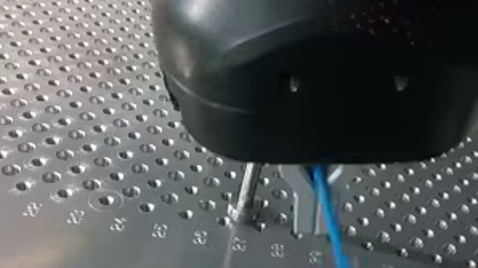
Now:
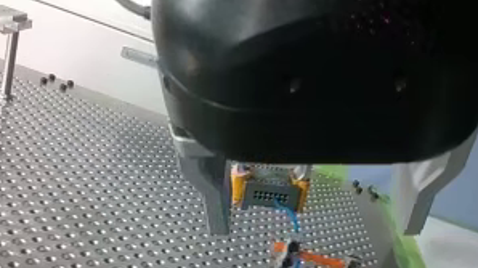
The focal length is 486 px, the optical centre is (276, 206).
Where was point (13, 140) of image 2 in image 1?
out of view
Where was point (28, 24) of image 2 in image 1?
out of view
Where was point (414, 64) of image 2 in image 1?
on the gripper
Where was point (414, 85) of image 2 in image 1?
on the gripper
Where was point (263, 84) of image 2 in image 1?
on the gripper
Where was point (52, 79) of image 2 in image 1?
out of view
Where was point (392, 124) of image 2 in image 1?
on the gripper
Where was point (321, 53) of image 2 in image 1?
on the gripper
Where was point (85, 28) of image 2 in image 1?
out of view
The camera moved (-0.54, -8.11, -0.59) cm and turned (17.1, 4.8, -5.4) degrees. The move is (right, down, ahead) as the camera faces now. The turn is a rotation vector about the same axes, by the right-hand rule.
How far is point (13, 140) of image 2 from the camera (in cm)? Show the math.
In image 1: out of view, so can't triangulate
Estimated depth ≈ 54.9 cm
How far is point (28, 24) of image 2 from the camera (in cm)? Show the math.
In image 1: out of view, so can't triangulate
Estimated depth ≈ 59.0 cm
